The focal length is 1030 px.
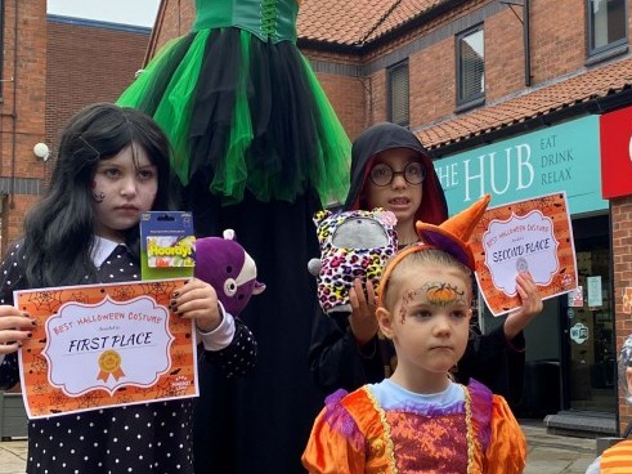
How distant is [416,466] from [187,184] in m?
0.97

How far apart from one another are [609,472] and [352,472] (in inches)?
22.8

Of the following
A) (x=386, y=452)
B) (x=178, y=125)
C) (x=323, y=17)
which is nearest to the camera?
(x=386, y=452)

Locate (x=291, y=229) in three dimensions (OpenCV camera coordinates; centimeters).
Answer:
(-6, -2, 265)

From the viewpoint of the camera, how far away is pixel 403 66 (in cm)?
1771

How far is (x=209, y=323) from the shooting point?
2.14 metres

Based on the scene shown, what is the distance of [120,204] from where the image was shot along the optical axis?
2.27 meters

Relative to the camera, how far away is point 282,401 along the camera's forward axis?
255 centimetres

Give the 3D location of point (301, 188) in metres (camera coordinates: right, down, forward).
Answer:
(-0.04, -0.13, 2.67)

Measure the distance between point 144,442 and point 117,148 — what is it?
2.07ft

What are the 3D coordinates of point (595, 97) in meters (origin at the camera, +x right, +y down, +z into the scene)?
(2.93, -1.47, 10.63)

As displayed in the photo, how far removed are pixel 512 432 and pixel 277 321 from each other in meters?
0.75

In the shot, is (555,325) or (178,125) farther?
(555,325)

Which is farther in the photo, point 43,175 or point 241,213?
point 43,175

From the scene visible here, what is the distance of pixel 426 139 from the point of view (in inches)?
581

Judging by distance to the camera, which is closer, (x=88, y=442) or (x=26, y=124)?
(x=88, y=442)

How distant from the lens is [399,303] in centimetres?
208

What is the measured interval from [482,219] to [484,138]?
1048 centimetres

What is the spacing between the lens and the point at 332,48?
60.3 ft

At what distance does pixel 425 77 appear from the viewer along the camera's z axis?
16814 mm

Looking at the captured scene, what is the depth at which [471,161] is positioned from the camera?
1306 centimetres

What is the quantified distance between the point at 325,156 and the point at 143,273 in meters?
0.77

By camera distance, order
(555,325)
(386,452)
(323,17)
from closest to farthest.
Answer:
(386,452), (555,325), (323,17)
